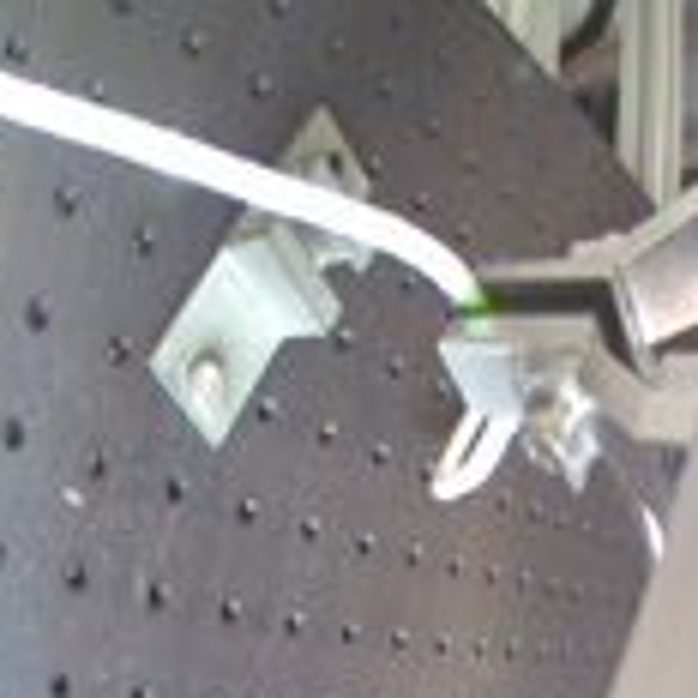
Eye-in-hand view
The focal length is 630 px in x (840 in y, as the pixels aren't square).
Measure how far the point at 267,574 and the point at 412,171 are from each other.
1. 8 cm
2. 12 cm
3. 19 cm
4. 29 cm
Answer: 2
Depth reading at the point at 99,550?
1. 10 cm
2. 16 cm
Answer: 2
Is the gap between the camera and the point at 412,171 smaller than 10 cm?
1. No
2. Yes
Answer: 1
Camera-to-point at 33,388 range?
1. 24 cm
2. 60 cm
3. 15 cm
4. 38 cm
Answer: 3
What distance is the point at 81,424 from the camera at?
1. 16 cm
2. 24 cm
Answer: 1
Check whether the distance from the camera to the point at 267,574 exceeds 25 cm.
1. No
2. Yes
Answer: 1
